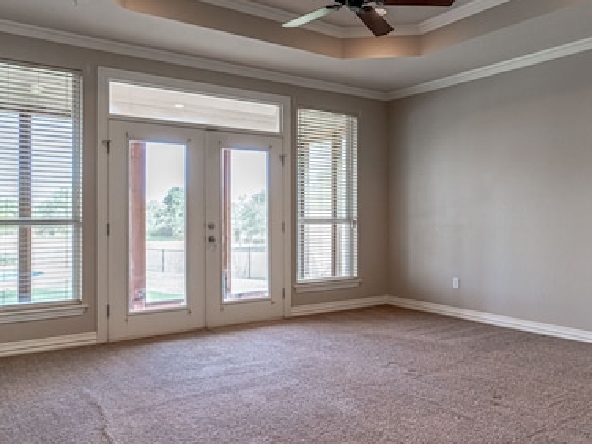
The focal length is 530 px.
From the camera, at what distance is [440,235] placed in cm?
624

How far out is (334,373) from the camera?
4.01 meters

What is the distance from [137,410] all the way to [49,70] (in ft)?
10.2

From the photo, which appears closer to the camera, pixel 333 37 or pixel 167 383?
pixel 167 383

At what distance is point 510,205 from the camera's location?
5.38 meters

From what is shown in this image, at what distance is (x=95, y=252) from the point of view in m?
5.10

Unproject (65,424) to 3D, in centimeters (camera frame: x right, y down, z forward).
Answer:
(-128, 112, 323)

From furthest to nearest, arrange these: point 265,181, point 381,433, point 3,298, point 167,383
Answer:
point 265,181, point 3,298, point 167,383, point 381,433

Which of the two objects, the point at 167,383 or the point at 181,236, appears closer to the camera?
the point at 167,383

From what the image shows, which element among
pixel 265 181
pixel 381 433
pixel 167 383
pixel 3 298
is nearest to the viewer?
pixel 381 433

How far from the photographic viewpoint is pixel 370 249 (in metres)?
6.88

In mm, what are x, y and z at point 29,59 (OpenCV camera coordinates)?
(-2279, -1414, 4753)

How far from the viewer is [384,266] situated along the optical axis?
7.01 m

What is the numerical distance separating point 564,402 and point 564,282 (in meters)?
1.93

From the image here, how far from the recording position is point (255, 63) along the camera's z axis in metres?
5.65

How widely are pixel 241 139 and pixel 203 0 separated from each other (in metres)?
1.61

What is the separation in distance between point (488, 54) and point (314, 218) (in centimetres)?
273

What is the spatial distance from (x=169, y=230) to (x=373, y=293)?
9.26 ft

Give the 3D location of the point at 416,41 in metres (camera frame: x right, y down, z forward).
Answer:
(1.24, -1.85, 5.26)

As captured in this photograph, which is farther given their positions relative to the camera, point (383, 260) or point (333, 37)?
point (383, 260)

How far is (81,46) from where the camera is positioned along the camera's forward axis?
4.97 meters

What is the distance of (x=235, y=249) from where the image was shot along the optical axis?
19.3 feet

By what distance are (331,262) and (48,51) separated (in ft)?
12.3
